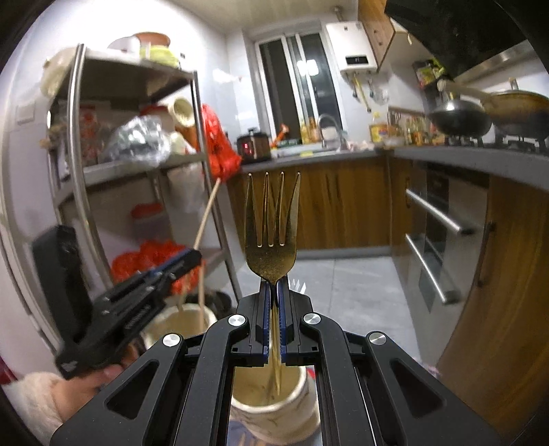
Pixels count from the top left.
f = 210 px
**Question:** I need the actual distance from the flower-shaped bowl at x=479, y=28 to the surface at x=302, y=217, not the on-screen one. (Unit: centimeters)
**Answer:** No flower-shaped bowl in this image

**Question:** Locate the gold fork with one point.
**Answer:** x=272, y=260

